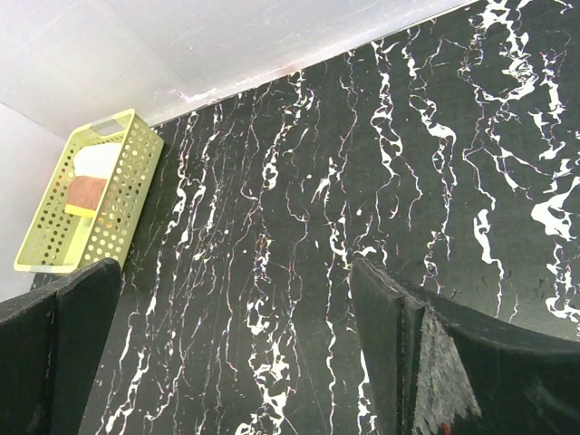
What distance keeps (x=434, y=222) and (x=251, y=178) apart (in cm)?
25.8

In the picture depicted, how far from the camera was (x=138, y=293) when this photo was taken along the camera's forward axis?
1.893 feet

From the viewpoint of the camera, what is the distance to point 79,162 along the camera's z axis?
722 mm

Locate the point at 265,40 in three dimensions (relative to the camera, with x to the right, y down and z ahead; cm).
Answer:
(-3.8, -26.5, 58.9)

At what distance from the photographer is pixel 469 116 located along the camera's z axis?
1.399ft

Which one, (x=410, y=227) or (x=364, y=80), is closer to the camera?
(x=410, y=227)

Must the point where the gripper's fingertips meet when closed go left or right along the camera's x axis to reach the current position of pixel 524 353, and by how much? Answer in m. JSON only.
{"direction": "right", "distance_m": 0.056}

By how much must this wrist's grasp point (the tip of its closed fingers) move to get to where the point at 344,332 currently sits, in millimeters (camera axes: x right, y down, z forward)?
(75, 95, 248)

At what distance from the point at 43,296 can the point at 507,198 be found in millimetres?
383

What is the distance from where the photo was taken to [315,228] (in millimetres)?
465

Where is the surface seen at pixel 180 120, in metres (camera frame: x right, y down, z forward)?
(-0.203, -0.179, 0.714)

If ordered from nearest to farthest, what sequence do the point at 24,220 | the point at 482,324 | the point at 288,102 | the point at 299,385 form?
the point at 482,324
the point at 299,385
the point at 288,102
the point at 24,220

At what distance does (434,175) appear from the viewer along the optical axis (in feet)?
1.373

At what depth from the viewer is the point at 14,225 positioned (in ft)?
2.519

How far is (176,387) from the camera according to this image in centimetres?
46.8

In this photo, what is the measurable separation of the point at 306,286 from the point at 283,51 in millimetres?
370

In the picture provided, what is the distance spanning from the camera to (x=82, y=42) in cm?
62.1

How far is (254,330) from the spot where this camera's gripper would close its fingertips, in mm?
321

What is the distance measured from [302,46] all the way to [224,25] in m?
0.119

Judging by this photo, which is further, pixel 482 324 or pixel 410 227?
pixel 410 227

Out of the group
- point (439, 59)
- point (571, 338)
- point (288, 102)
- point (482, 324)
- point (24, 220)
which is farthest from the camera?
point (24, 220)

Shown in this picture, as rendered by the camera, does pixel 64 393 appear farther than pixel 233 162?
No

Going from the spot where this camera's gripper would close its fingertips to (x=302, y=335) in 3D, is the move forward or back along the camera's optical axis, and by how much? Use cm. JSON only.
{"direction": "forward", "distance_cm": 26.8}

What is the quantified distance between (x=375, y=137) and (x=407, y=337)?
40.2 centimetres

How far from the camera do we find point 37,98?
758mm

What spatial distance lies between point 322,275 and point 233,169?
232 millimetres

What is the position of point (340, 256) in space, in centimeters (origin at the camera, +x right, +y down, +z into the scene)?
(5.4, 4.2, 43.4)
